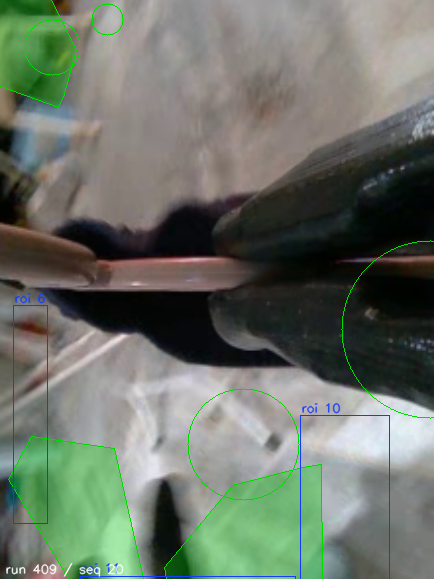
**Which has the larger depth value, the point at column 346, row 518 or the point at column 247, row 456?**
point at column 247, row 456

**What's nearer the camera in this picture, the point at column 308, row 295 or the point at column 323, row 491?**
point at column 308, row 295

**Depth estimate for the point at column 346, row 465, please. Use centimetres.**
90.3

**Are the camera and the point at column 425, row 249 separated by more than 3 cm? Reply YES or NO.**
YES

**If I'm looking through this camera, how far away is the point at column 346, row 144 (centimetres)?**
6.1

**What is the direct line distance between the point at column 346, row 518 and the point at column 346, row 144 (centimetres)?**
101.6

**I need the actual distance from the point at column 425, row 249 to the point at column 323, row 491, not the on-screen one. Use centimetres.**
100.4

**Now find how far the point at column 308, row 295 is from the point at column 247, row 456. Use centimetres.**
114.3

